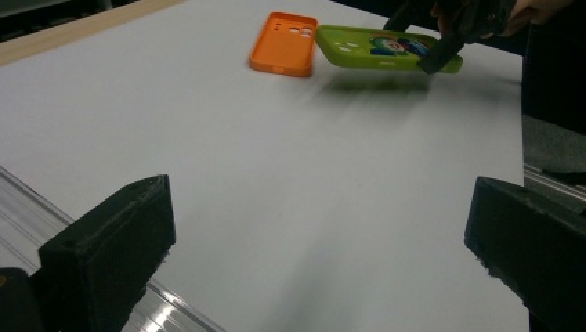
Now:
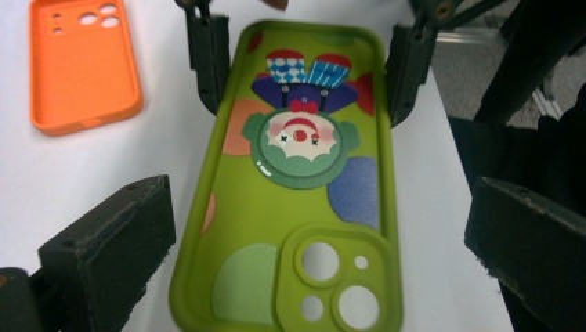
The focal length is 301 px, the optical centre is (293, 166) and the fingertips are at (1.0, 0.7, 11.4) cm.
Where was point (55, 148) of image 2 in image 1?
[254, 74]
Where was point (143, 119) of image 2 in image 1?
[306, 80]
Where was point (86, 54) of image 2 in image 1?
[286, 43]
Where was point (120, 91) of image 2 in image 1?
[300, 61]
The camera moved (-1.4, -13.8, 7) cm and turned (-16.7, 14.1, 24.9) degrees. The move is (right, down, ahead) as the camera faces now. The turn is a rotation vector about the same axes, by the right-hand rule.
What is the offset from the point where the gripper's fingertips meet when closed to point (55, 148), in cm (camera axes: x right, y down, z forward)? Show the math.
Same point in image 1: (254, 74)
Lens distortion: small
Corrected for the turn = (254, 74) rotated by (16.7, -14.1, -24.9) degrees = (98, 5)
Disparity in y = 5 - 148 = -143 px
Pixels from centre = 5 - 166 = -161 px
Depth = (focal length * move down - pixels from centre * move ahead) / disparity = (301 * (-13.8) - (-161) * 7) / (-143) = (-4153.8 - (-1127)) / (-143) = -3026.8 / (-143) = 21.2 cm
Right of the camera = (x - centre x) * depth / focal length = (55 - 293) * 21.2 / 301 = -16.8 cm
Down from the camera = (y - centre y) * depth / focal length = (148 - 166) * 21.2 / 301 = -1.3 cm
Offset = (right, down, depth) - fingertips = (-16.8, -1.3, 21.2) - (1.0, 0.7, 11.4) = (-17.8, -2.0, 9.8) cm
Would closing now pinch that exact spot? no
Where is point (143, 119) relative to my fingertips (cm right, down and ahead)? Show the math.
Same point in image 1: (306, 80)
Lens distortion: small
Corrected for the turn = (306, 80) rotated by (16.7, -14.1, -24.9) degrees = (163, -9)
Disparity in y = -9 - 119 = -128 px
Pixels from centre = -9 - 166 = -175 px
Depth = (focal length * move down - pixels from centre * move ahead) / disparity = (301 * (-13.8) - (-175) * 7) / (-128) = (-4153.8 - (-1225)) / (-128) = -2928.8 / (-128) = 22.9 cm
Right of the camera = (x - centre x) * depth / focal length = (143 - 293) * 22.9 / 301 = -11.4 cm
Down from the camera = (y - centre y) * depth / focal length = (119 - 166) * 22.9 / 301 = -3.6 cm
Offset = (right, down, depth) - fingertips = (-11.4, -3.6, 22.9) - (1.0, 0.7, 11.4) = (-12.4, -4.3, 11.5) cm
Would closing now pinch that exact spot? no
